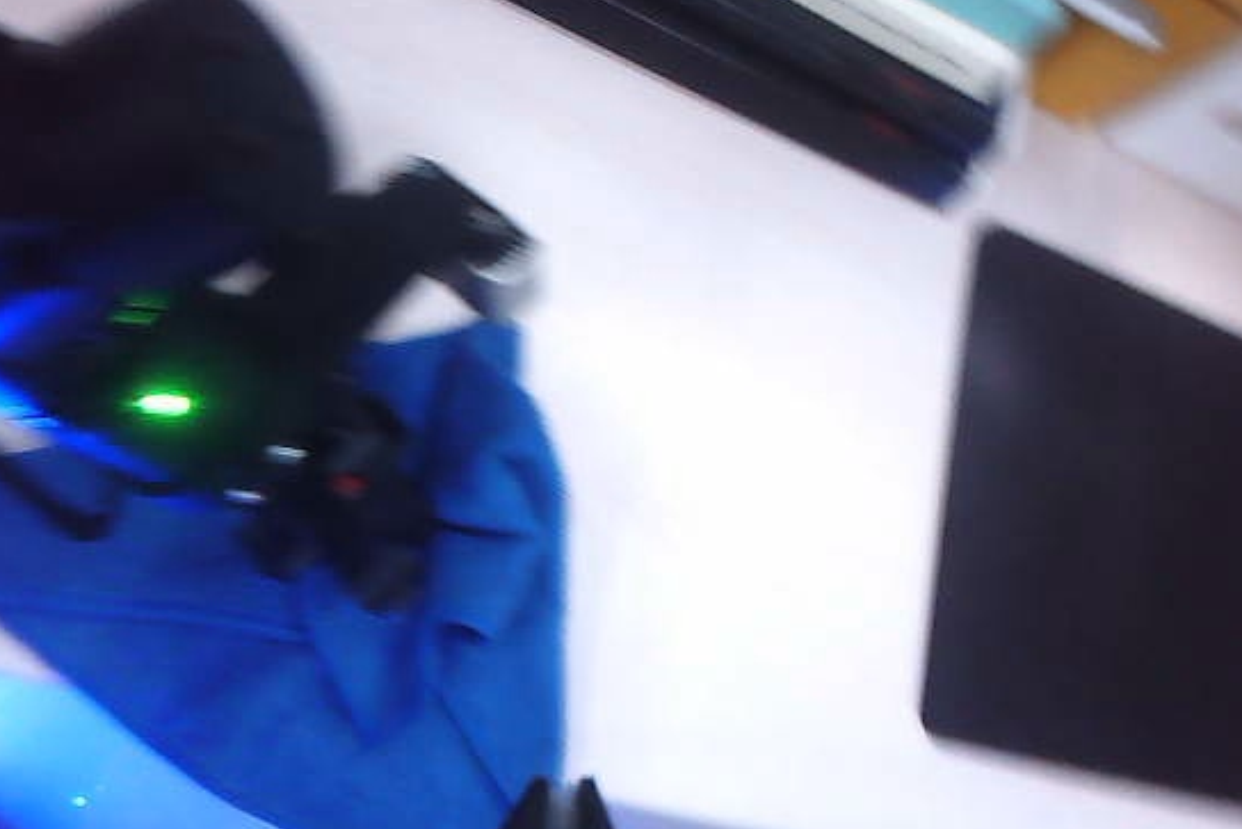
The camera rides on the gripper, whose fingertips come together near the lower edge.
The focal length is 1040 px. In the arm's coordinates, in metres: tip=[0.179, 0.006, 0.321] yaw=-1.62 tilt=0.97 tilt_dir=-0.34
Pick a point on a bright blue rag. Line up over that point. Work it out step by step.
Bright blue rag: pixel (386, 738)
Where the gripper would land: (294, 776)
Gap right in the image ≈ 0.029 m
Gap up in the image ≈ 0.012 m
Image right, in the arm's axes = (cos(yaw), sin(yaw)) = (cos(-1.62), sin(-1.62)) = (-0.049, -0.999)
Image up, in the arm's axes = (-sin(yaw), cos(yaw)) = (0.999, -0.049)
Move = gap right · image right + gap up · image up = 0.029 · (-0.049, -0.999) + 0.012 · (0.999, -0.049) = (0.011, -0.030) m
Goal = tip + move = (0.179, 0.006) + (0.011, -0.030) = (0.190, -0.024) m
Length of the move = √(0.011² + (-0.030)²) = 0.032 m
Lined up to begin with (within 0.02 m)? 0.032 ≥ 0.02, so no
